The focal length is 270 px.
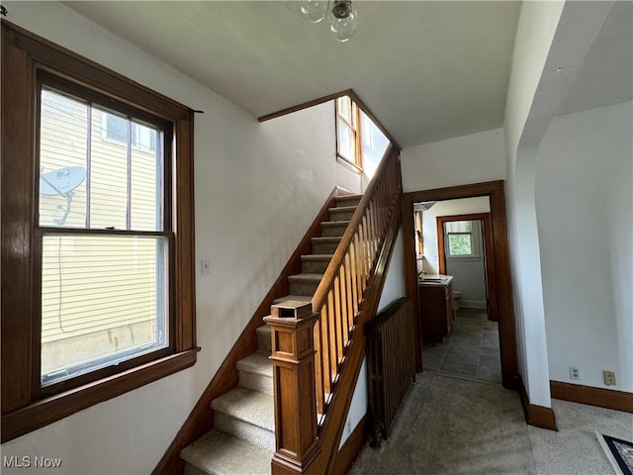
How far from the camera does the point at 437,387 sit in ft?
9.41

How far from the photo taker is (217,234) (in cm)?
202

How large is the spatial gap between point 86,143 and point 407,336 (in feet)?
9.67

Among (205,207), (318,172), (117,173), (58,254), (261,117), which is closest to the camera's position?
(58,254)

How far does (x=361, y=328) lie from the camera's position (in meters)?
2.11

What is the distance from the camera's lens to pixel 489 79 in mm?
1985

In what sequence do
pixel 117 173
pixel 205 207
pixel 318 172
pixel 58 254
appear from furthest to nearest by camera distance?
pixel 318 172 → pixel 205 207 → pixel 117 173 → pixel 58 254

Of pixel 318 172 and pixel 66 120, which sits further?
pixel 318 172

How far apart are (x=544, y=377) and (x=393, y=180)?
7.39 feet

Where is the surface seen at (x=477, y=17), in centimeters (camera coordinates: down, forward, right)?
(-113, 140, 82)

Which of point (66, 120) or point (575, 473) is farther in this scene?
point (575, 473)

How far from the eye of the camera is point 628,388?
90.4 inches

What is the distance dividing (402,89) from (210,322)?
7.31 ft

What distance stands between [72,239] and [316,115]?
2990 mm

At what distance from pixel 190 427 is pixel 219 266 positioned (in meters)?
1.03

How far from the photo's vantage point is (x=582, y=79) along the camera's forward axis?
204 cm

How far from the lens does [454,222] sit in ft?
21.1

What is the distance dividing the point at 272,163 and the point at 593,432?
338cm

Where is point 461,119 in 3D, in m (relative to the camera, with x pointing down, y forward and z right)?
(-1.14, 2.65, 1.40)

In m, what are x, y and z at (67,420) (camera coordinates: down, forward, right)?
(0.84, 1.26, -1.14)

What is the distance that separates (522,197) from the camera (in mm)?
2160

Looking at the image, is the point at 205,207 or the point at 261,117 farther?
the point at 261,117

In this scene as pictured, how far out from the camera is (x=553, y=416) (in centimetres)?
211
